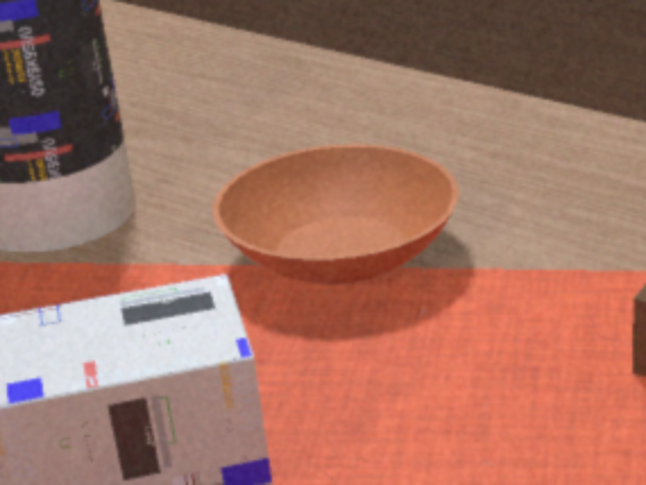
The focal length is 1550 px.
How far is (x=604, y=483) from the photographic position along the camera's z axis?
0.622 meters

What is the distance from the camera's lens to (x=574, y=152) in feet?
2.907

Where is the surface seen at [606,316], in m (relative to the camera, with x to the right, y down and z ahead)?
(0.135, 0.035, 0.732)

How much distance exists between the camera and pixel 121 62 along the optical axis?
105.7 cm

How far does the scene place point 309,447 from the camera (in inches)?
26.19

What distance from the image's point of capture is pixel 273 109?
0.972 metres

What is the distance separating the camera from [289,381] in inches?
27.96

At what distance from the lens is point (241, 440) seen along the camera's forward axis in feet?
2.004

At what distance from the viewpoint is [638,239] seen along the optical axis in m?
0.793
